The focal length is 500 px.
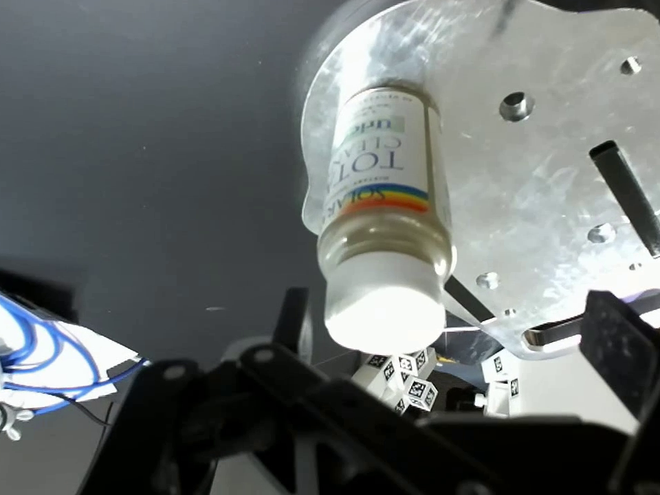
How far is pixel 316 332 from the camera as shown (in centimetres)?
41.1

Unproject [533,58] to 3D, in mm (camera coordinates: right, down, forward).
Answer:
(83, -78, 203)

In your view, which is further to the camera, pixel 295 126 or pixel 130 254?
pixel 130 254

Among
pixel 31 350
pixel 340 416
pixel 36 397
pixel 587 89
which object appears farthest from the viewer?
pixel 36 397

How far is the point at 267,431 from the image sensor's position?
115 mm

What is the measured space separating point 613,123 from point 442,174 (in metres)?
0.09

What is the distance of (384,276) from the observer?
0.16 m

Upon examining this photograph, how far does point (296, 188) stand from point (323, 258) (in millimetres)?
124

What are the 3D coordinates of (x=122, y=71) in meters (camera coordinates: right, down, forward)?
(-0.101, -0.086, 0.252)

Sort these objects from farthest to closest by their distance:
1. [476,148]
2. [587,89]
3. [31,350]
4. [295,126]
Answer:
[31,350] → [295,126] → [476,148] → [587,89]

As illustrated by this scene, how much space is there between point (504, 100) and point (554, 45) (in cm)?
2.9

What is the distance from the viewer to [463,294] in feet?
1.06

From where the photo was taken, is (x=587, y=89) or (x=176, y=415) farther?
(x=587, y=89)

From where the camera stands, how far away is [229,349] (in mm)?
446

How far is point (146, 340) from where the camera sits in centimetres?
44.8

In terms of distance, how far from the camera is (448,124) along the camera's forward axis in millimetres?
231

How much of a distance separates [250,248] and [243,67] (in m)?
0.13

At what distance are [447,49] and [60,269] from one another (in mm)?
316

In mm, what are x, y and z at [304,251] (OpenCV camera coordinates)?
(-16, 3, 337)

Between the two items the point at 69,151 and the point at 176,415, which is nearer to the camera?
the point at 176,415

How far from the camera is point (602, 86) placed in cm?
20.9

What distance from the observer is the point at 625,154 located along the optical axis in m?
0.23

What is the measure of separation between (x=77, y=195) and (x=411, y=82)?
22.0 cm
